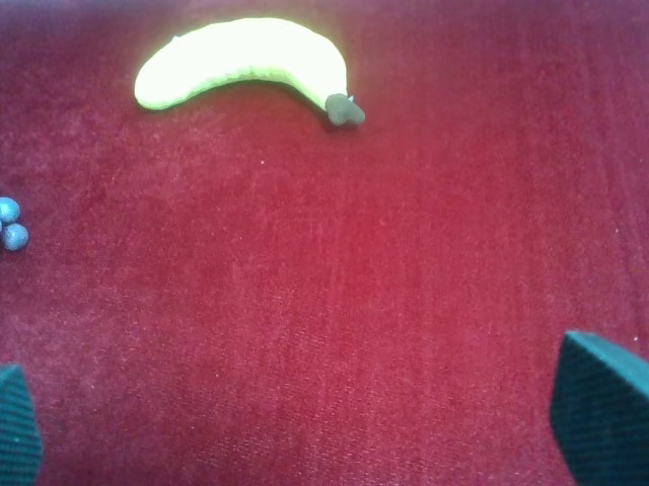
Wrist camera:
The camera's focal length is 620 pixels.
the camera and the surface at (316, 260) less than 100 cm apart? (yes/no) yes
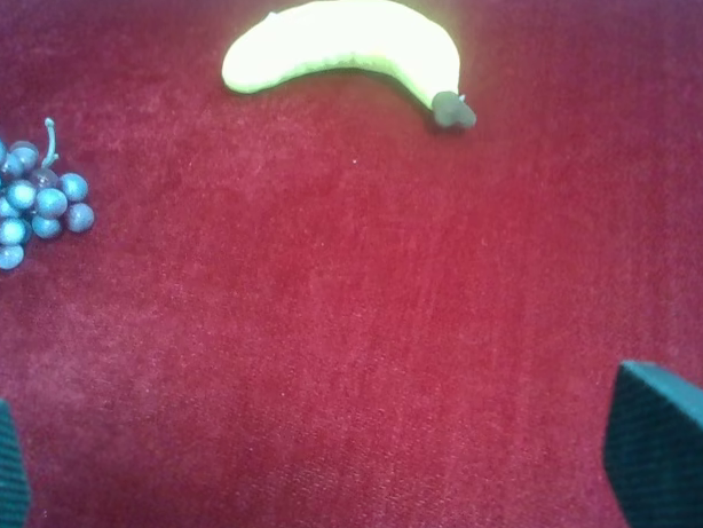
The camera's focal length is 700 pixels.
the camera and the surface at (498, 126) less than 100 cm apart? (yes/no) yes
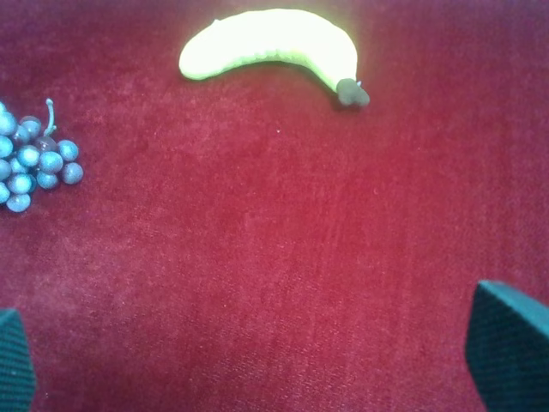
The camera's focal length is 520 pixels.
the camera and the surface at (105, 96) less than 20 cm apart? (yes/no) no
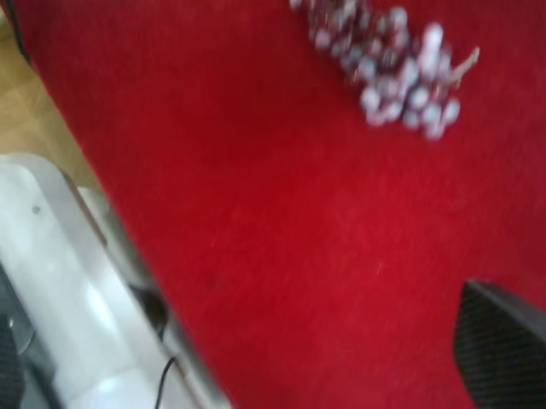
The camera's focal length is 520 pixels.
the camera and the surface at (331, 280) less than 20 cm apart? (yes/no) no
